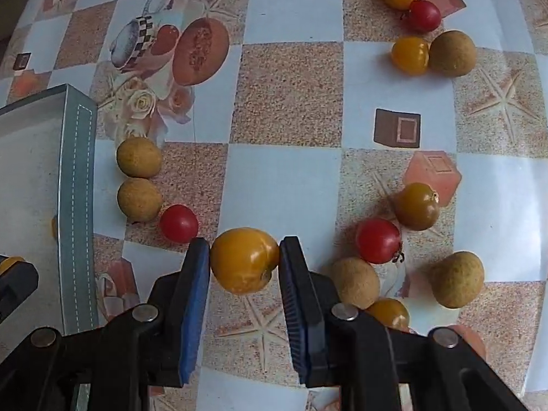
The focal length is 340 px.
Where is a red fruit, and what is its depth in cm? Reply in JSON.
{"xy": [377, 238], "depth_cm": 14.1}
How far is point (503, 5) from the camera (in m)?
0.154
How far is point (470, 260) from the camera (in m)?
0.121
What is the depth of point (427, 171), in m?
0.156
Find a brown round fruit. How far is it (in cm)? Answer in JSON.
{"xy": [138, 156], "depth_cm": 18.8}
